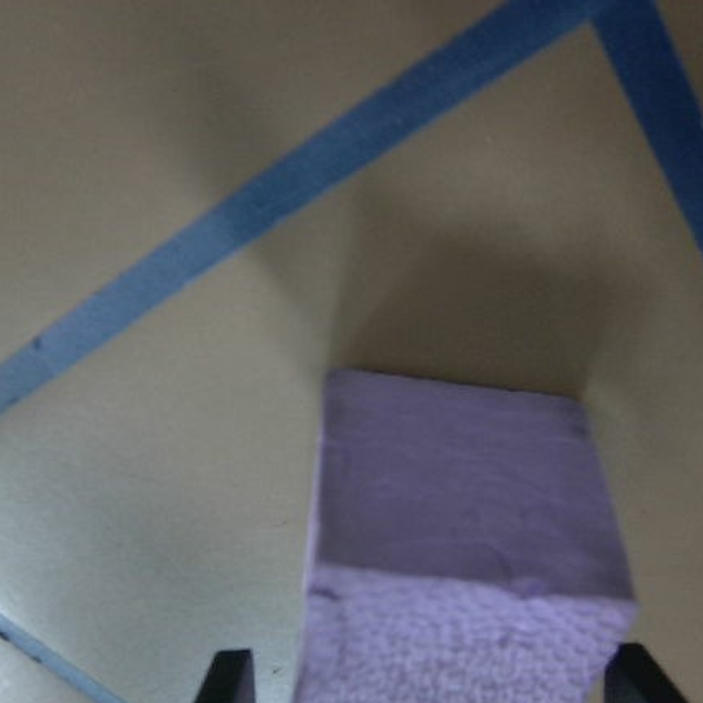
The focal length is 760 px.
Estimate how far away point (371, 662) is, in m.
0.13
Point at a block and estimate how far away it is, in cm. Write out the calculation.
Pixel: (455, 575)
Edge pixels: (313, 567), (634, 602)
Apparent size = √((634 - 313)² + (602 - 567)²) = 323 px
True size ≈ 5.5 cm
Distance = focal length × true size / apparent size = 760 × 5.5 / 323 = 12.9 cm
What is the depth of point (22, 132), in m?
0.15
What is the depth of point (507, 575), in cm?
12.9
